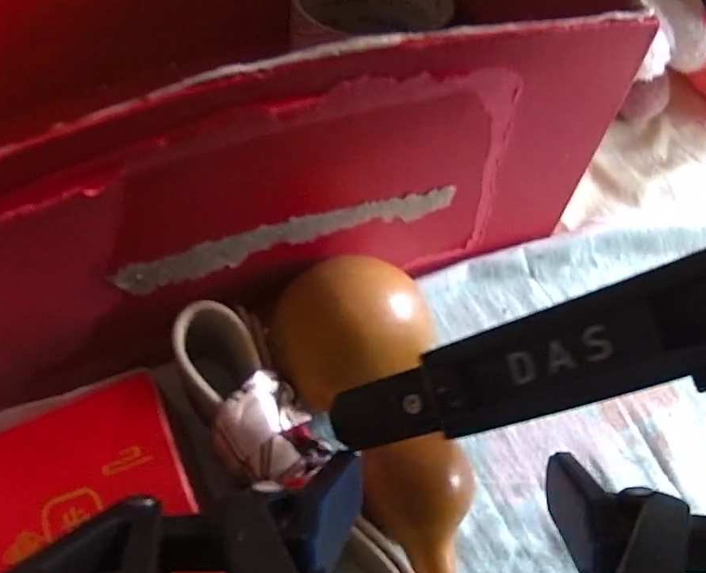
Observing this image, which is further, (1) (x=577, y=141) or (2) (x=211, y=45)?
(2) (x=211, y=45)

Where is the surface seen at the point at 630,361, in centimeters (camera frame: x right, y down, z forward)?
(5.0, 1.3, 9.9)

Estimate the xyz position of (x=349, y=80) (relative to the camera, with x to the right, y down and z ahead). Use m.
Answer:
(-0.002, -0.053, 0.146)

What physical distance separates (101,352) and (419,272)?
5.18 inches

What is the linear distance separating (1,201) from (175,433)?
0.09 meters

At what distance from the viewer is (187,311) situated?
0.18 metres

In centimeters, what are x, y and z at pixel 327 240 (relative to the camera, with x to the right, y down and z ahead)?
(-0.9, -1.6, 20.2)

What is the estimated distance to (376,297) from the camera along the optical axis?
0.639ft

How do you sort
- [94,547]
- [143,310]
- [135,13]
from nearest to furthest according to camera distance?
[94,547], [143,310], [135,13]

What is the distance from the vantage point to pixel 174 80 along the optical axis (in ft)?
1.03

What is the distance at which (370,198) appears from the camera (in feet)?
0.63

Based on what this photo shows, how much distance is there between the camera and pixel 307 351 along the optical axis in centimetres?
18.8

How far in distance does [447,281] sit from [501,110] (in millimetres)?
93

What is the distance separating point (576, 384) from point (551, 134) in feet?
0.40

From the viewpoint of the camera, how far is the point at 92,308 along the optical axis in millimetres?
178

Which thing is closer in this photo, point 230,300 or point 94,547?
point 94,547

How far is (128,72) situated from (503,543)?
30.8cm

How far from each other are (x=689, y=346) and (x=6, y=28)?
32.7cm

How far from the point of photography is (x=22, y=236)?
0.459ft

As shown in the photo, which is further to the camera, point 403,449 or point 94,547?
point 403,449

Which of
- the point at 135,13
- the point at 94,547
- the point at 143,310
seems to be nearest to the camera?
the point at 94,547

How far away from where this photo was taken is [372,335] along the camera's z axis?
0.19 meters

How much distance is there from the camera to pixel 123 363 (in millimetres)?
212
